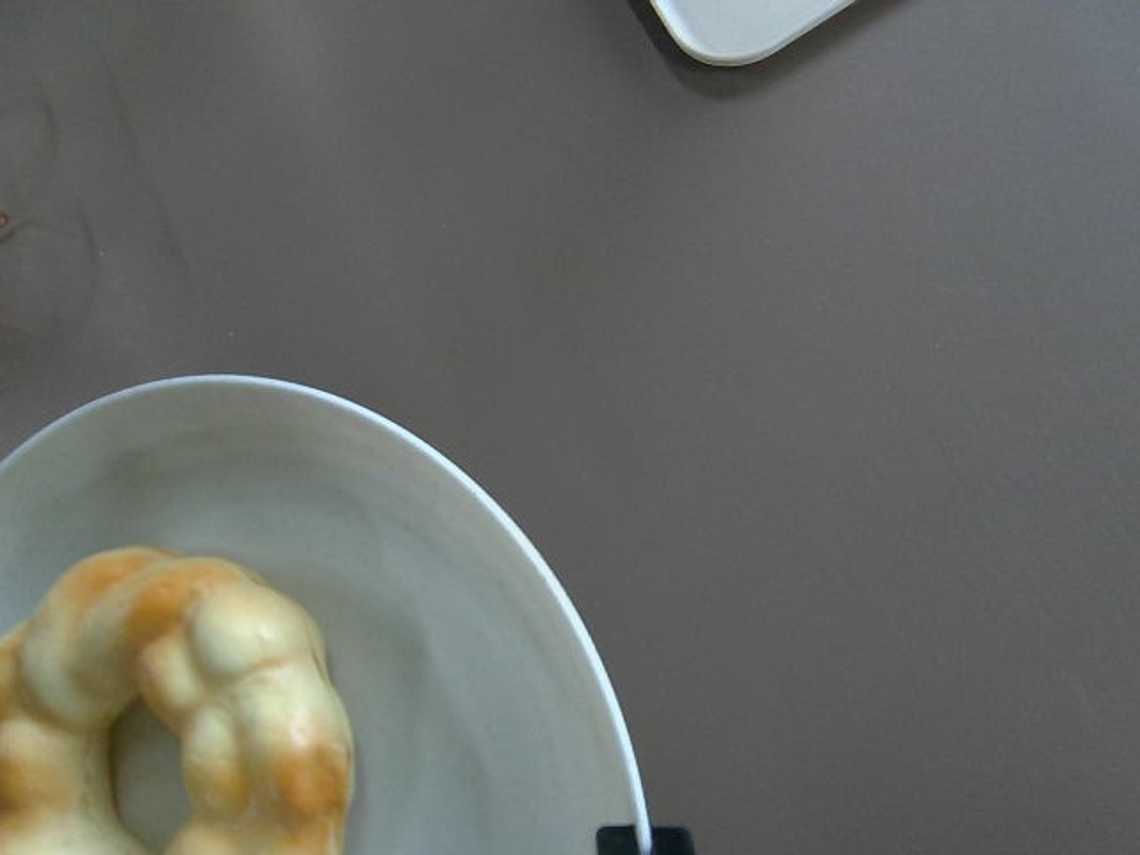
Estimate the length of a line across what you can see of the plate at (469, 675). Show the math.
True span ~ 16.2 cm
Opposite edges: (47, 429), (646, 816)
Span in pixels = sqrt((646 - 47)**2 + (816 - 429)**2) = 713 px
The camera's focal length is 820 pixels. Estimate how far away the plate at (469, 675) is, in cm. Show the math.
Depth = focal length * true span / span in pixels = 820 * 16.2 / 713 = 18.6 cm
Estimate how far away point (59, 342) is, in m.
0.468
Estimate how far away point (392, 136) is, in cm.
42.5
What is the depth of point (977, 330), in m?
0.330
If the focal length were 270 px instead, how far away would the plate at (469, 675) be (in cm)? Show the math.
Depth = focal length * true span / span in pixels = 270 * 16.2 / 713 = 6.1 cm
